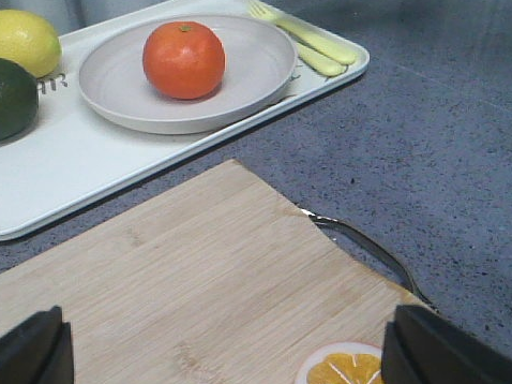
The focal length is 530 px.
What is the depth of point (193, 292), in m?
0.298
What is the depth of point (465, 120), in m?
0.423
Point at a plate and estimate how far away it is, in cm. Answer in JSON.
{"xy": [116, 89], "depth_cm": 49.1}
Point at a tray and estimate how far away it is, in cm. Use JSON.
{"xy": [6, 189], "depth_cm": 39.3}
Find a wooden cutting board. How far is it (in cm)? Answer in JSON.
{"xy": [197, 298], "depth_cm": 29.4}
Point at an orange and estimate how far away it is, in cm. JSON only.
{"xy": [183, 57], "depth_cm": 42.9}
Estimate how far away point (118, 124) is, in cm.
44.9
